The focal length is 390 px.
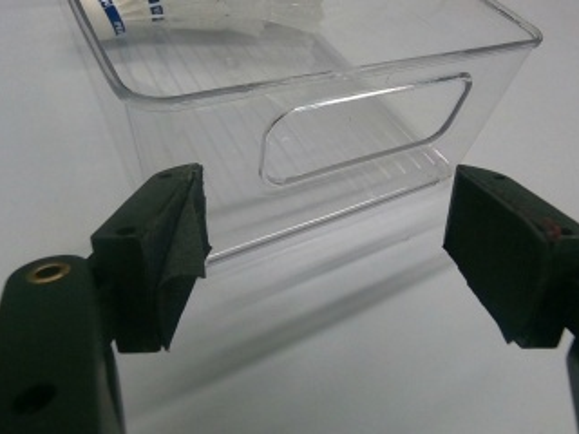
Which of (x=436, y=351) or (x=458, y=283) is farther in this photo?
(x=458, y=283)

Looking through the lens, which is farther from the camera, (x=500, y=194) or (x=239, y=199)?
(x=239, y=199)

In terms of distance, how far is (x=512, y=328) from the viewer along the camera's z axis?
0.08 m

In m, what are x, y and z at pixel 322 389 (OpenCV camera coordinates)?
(0.012, 0.059, 0.134)

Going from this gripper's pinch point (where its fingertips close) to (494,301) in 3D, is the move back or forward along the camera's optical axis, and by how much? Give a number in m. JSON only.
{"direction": "back", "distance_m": 0.018}

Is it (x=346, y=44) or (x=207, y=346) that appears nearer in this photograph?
(x=207, y=346)

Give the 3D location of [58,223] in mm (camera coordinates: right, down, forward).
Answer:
(-93, 3, 162)

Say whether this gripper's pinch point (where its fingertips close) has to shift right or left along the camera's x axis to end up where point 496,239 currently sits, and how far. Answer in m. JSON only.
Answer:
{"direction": "right", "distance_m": 0.037}

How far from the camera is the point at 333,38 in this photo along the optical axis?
291mm

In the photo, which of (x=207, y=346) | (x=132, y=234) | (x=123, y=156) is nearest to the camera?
(x=132, y=234)

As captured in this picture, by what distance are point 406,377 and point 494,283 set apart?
0.222ft

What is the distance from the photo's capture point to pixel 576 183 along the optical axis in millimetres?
223

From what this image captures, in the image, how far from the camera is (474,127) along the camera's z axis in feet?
0.58

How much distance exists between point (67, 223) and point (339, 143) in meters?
0.14

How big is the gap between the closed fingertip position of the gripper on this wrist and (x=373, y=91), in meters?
0.04

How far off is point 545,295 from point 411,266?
96 mm

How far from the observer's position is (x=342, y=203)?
188 mm

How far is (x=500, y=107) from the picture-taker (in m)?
0.26

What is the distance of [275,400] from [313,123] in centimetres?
14.8

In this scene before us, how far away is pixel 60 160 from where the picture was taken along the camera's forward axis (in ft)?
0.60

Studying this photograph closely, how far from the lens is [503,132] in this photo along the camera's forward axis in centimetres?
24.4

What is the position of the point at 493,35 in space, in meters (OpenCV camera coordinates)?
(0.088, -0.079, 0.166)

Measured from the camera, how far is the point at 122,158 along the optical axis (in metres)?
0.19

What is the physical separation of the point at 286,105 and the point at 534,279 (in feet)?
0.24

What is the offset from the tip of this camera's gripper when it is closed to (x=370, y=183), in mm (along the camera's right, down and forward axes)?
(31, -13, 91)

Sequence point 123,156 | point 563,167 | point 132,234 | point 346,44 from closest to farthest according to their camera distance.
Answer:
point 132,234 < point 123,156 < point 563,167 < point 346,44

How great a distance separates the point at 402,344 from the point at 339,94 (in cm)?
9.5
